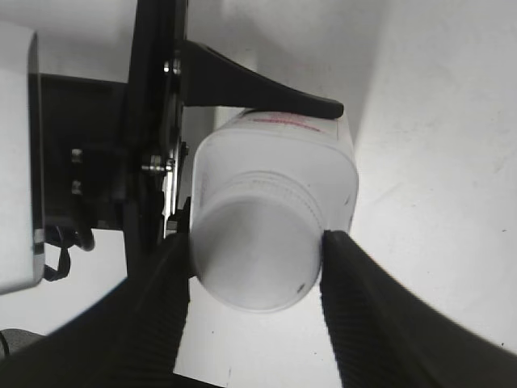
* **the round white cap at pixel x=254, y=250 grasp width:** 3.8 cm
